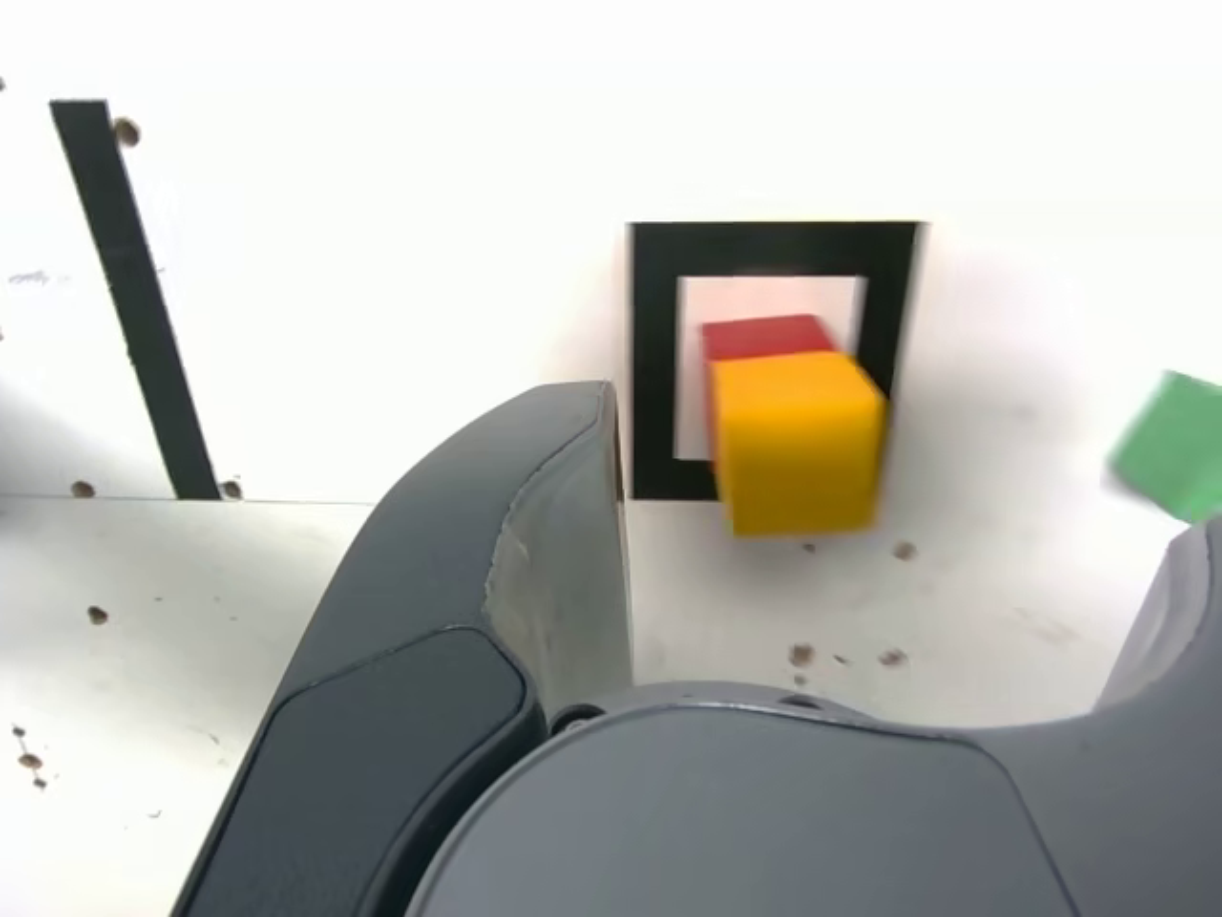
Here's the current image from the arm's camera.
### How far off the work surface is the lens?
about 260mm

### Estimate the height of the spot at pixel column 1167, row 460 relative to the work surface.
about 23mm

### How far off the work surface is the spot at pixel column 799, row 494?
about 80mm

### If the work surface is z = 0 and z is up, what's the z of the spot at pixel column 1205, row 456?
about 36mm

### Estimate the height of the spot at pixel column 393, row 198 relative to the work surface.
about 0mm

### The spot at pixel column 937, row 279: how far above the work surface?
about 0mm

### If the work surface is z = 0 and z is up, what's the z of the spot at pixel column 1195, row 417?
about 23mm

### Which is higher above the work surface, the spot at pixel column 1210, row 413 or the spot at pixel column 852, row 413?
the spot at pixel column 852, row 413

